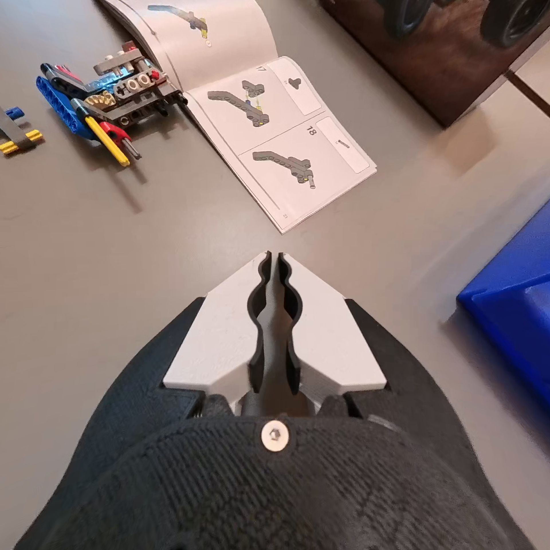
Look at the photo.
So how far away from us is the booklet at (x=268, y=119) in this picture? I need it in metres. about 0.182 m
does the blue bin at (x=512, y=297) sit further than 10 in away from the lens nope
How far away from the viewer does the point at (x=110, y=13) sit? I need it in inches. about 7.4 in
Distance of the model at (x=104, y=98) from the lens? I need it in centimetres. about 14.5 cm
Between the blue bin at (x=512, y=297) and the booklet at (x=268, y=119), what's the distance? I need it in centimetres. about 19.8 cm
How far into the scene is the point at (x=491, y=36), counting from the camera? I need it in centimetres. about 16.4 cm
